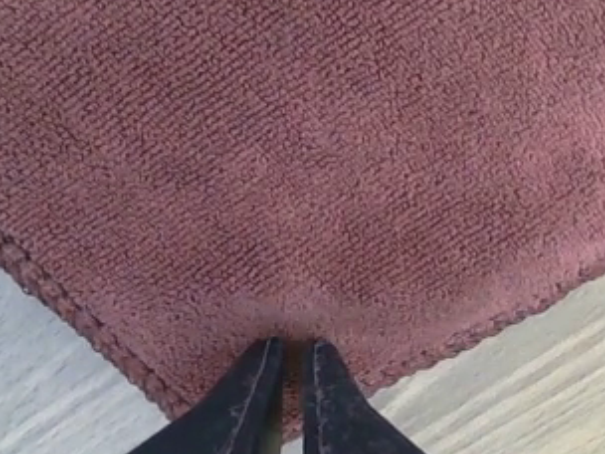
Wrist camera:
How far is pixel (550, 176) from me, looking through this camera? Tell me briefly.
Depth: 13.4 centimetres.
Compute the depth of pixel (349, 202) in camera coordinates. Tell me briefly.
Maybe 13.5 centimetres.
Are the camera and pixel (285, 373) separated by more than 20 centimetres?
No.
Looking at this photo, is pixel (190, 443) farther from the camera than pixel (18, 427)?
No.
Quick one: depth of pixel (321, 114)? Answer in a sentence.
I'd say 12.7 centimetres.
